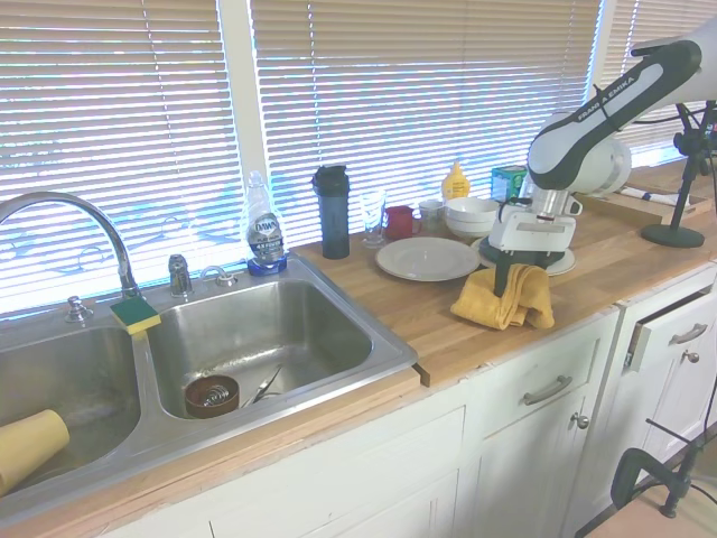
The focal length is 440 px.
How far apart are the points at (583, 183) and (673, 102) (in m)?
0.16
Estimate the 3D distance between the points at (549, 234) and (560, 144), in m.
0.24
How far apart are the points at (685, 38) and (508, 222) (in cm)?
34.8
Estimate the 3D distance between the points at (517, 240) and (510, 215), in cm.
5.5
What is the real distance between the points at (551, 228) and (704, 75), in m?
0.36
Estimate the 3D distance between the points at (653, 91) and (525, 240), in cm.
32.6
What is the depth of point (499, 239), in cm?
81.1
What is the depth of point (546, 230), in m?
0.86
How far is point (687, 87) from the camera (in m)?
0.56
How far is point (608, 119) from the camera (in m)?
0.61
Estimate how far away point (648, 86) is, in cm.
57.3
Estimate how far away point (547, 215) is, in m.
0.82
